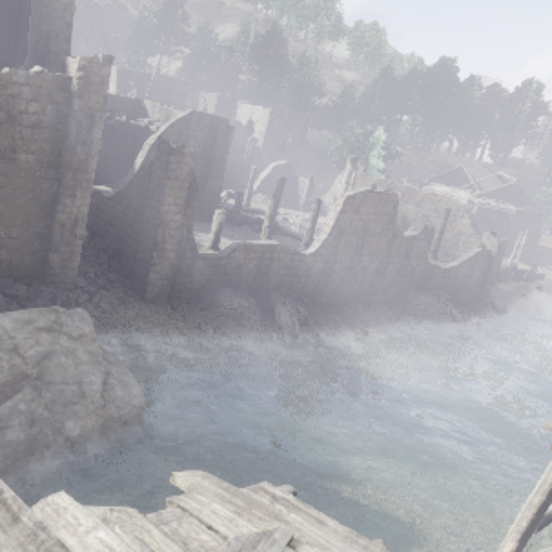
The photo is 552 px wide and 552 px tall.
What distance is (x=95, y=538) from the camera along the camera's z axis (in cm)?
538

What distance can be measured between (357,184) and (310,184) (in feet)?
13.7

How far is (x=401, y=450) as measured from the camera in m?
22.6

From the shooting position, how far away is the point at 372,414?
24740 mm

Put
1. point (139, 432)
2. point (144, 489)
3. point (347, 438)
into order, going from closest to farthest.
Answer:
point (144, 489) → point (139, 432) → point (347, 438)

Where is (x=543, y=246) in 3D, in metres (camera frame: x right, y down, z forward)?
(34.96, -3.84, 86.86)

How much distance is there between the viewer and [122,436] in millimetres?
16609

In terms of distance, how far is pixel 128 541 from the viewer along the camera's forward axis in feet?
18.0

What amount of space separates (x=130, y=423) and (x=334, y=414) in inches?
376

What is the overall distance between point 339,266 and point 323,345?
652 centimetres

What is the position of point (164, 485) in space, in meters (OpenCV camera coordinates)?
(-3.13, 5.83, 15.83)

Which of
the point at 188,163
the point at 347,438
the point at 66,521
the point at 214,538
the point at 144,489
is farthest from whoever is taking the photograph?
the point at 188,163

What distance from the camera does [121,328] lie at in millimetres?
23555

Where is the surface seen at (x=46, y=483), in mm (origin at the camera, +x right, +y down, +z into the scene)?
(-5861, 5318, 14000)

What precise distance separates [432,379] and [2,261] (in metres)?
21.4

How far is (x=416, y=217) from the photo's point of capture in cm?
5081

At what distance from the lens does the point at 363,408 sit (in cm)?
2518

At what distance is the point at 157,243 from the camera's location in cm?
2556

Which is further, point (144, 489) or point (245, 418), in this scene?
point (245, 418)

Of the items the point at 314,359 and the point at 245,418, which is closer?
the point at 245,418

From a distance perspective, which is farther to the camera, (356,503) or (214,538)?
(356,503)

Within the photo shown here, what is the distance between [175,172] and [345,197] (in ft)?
38.6

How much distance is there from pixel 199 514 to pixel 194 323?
20.5m
